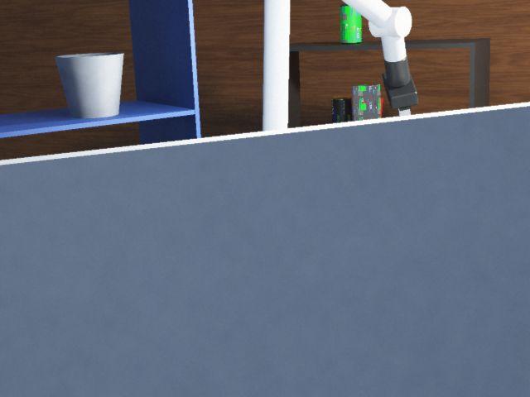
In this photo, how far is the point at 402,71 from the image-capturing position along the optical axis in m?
1.49

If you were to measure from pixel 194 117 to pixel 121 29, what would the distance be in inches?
117.51

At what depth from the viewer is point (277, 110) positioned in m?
1.29

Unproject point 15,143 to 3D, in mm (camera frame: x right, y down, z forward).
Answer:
(-1334, -294, 4323)

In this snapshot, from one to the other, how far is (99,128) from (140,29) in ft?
9.86

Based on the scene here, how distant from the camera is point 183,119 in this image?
1.07 m

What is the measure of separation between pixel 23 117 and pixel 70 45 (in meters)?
3.13

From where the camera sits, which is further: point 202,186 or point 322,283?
point 322,283

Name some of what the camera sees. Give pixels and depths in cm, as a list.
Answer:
- cup [91, 83]: 98.8 cm

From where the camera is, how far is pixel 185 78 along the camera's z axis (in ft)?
3.44

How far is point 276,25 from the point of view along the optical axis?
1.26 metres

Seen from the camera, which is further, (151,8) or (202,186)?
(151,8)

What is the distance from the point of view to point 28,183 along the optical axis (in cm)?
58.4

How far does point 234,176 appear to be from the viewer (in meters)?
0.65

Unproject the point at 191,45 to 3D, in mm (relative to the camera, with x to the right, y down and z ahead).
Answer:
(-93, -193, 1024)

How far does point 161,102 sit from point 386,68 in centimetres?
53.8

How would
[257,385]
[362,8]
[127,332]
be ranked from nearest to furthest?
[127,332] < [257,385] < [362,8]

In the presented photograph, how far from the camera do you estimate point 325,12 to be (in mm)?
3446
